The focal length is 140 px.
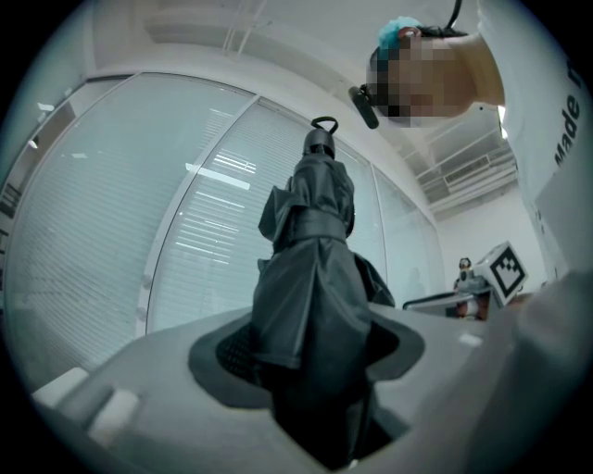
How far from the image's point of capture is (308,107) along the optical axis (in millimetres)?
1130

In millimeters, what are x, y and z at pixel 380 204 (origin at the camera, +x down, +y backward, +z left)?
(-297, -1167, -740)

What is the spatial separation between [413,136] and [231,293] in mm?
3592

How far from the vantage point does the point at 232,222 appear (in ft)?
1.659

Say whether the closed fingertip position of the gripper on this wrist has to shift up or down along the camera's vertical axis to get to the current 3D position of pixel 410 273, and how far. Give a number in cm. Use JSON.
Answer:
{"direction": "down", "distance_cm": 31.7}

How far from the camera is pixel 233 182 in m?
0.548

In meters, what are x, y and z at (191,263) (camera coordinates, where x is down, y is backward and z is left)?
(0.091, -0.397, 0.363)

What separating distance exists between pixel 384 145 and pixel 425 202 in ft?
5.315

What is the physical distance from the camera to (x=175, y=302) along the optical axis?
336 mm

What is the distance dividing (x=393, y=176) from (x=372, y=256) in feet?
4.973

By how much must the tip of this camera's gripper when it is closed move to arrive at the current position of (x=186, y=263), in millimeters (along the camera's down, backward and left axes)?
(37, -279, 385)

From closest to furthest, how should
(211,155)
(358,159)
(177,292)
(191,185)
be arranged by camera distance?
(177,292) < (191,185) < (211,155) < (358,159)

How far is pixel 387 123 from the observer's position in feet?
6.294

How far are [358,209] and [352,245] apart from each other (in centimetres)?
30.5

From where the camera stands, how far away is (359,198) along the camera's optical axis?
100.4 centimetres

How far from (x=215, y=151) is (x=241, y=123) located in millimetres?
302

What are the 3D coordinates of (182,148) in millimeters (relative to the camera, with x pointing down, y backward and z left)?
(-400, -464, 530)

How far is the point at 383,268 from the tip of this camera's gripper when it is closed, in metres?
1.014

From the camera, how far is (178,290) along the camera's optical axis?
352 millimetres

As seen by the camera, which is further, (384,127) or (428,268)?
(384,127)

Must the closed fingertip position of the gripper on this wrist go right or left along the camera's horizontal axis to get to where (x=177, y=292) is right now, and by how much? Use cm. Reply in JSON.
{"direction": "left", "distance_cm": 40.2}

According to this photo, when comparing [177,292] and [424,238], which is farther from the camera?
[424,238]

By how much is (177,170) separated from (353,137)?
175.7 centimetres

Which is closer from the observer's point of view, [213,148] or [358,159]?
[213,148]

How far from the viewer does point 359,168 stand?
1.199 m

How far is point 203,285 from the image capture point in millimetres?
398

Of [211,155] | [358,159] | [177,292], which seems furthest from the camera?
[358,159]
